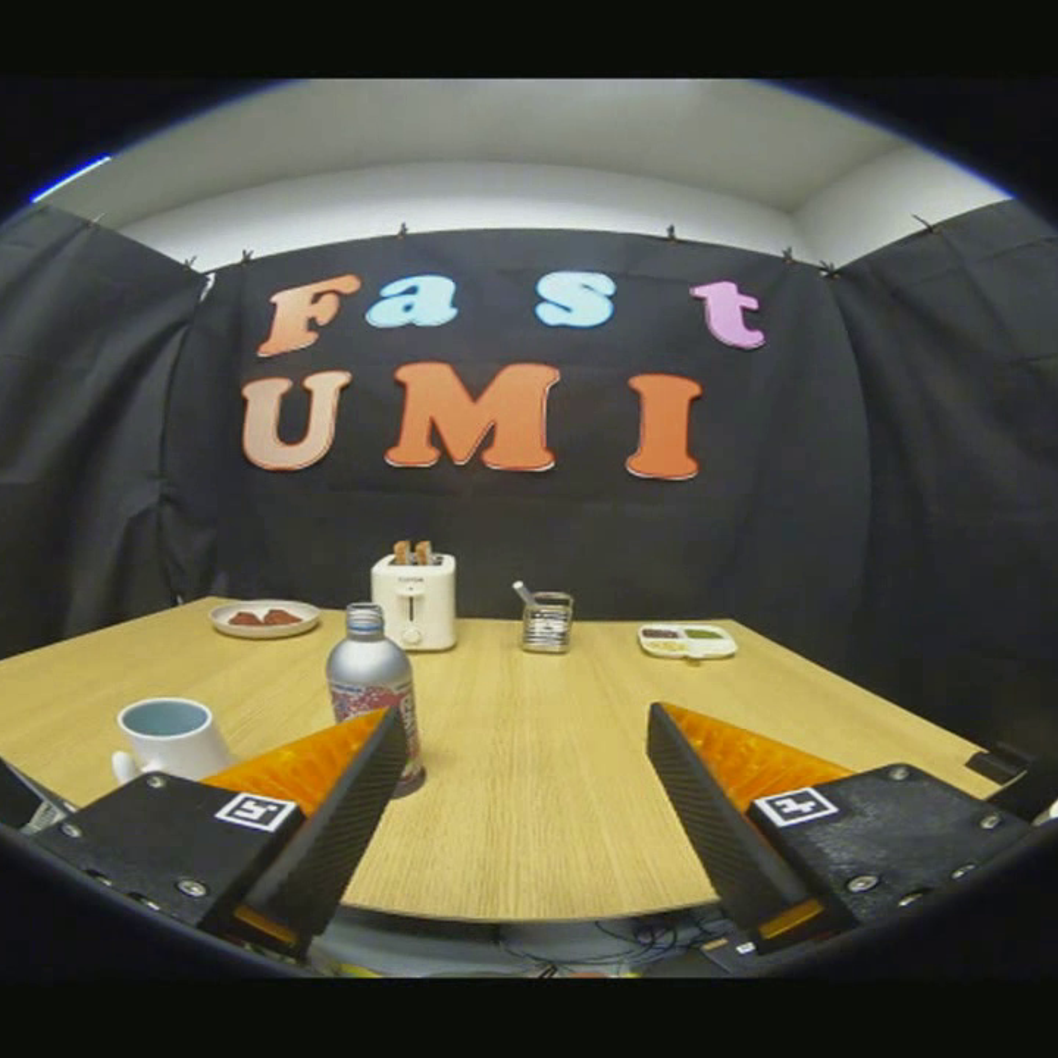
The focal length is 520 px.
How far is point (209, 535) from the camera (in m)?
1.10
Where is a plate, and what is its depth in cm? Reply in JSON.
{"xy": [265, 619], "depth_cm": 74.9}
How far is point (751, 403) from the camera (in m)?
0.93
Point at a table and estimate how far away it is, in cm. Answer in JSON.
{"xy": [529, 794], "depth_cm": 29.9}
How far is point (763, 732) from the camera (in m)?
0.39
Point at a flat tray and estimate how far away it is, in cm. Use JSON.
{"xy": [686, 641], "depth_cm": 73.3}
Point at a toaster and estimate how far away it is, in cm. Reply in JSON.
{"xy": [415, 600], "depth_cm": 66.2}
